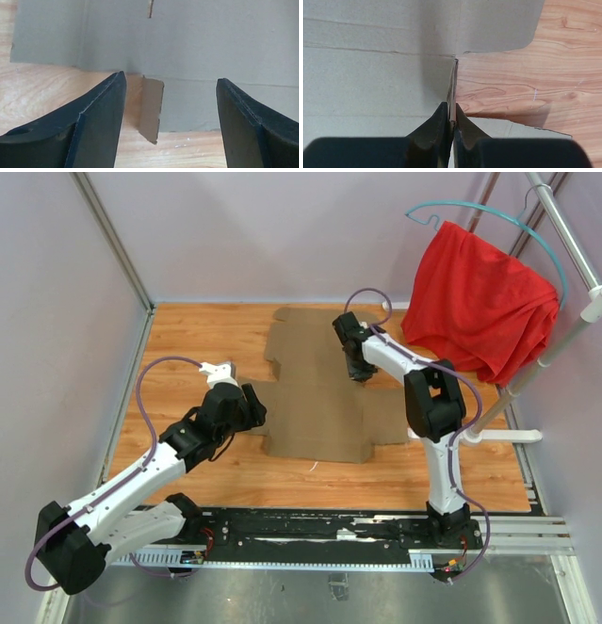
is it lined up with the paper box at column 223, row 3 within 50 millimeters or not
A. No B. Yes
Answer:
A.
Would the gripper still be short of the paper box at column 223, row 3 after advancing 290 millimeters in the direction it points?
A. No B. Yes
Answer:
A.
